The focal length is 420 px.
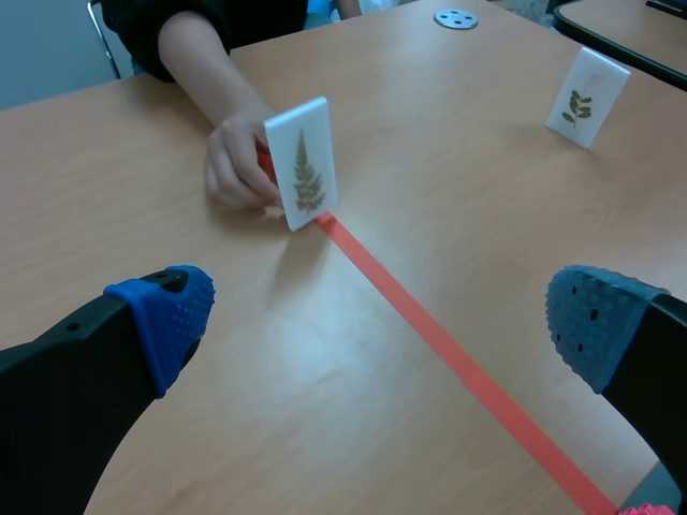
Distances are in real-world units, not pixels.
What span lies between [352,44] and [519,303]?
0.44 m

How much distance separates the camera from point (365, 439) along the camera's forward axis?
0.939 ft

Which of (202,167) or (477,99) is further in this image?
(477,99)

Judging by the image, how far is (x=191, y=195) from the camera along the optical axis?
411mm

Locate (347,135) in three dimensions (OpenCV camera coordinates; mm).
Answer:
(0, -146, 475)

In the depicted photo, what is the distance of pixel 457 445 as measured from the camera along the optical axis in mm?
287

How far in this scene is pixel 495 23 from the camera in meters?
0.65

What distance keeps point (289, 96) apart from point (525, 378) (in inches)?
16.13

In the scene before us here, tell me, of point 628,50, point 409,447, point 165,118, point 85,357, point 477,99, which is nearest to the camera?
point 85,357

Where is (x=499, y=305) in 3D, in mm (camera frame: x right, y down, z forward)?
(128, 33, 354)

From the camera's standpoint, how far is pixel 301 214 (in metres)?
0.38

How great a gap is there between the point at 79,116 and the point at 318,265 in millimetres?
344

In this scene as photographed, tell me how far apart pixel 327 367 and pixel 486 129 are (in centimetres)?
34.5

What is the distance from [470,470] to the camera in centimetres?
27.7

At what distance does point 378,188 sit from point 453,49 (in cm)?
30.9

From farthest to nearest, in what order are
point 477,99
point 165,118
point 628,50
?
point 628,50
point 477,99
point 165,118

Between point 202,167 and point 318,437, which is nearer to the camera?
point 318,437

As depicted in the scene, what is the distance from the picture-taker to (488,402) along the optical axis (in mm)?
305

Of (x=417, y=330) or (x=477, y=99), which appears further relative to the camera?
(x=477, y=99)

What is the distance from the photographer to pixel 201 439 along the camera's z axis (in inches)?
11.09

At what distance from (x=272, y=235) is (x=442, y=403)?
0.20 meters

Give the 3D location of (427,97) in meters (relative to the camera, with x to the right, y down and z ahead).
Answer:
(0.101, -0.211, 0.527)

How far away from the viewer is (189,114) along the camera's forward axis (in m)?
0.49
